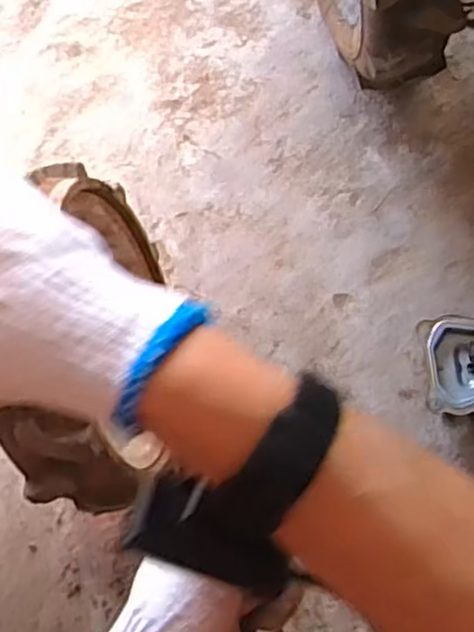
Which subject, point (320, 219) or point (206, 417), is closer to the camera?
point (206, 417)

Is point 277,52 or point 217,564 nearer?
point 217,564

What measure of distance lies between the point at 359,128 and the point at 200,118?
0.242m

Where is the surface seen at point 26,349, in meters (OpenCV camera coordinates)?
(-0.071, 0.011, 0.250)

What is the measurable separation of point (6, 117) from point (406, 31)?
0.651 m

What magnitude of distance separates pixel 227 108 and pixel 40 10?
0.391 m

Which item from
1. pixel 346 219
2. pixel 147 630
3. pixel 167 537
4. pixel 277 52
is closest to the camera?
pixel 167 537

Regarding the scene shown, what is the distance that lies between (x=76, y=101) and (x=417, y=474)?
0.973 meters

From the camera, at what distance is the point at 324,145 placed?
0.986 meters

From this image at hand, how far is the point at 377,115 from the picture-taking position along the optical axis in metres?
0.996

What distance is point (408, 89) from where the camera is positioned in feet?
3.249

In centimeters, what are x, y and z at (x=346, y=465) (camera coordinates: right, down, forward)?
(4.2, 5.6, 25.8)

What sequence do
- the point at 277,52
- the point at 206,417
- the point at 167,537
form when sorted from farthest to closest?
the point at 277,52
the point at 167,537
the point at 206,417

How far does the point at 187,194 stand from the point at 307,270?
0.211 meters

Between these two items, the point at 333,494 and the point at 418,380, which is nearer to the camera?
the point at 333,494

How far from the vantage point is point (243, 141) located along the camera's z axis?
1009 mm

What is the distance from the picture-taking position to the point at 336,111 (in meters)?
1.009

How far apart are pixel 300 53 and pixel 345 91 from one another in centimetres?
10.4

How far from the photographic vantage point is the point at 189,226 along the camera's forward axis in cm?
96.5

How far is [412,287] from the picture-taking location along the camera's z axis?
87.5cm

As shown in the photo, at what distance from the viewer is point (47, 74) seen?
112.2 centimetres

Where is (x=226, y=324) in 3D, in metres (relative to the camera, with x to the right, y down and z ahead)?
(-0.010, 0.009, 0.898)

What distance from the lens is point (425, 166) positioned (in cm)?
95.3
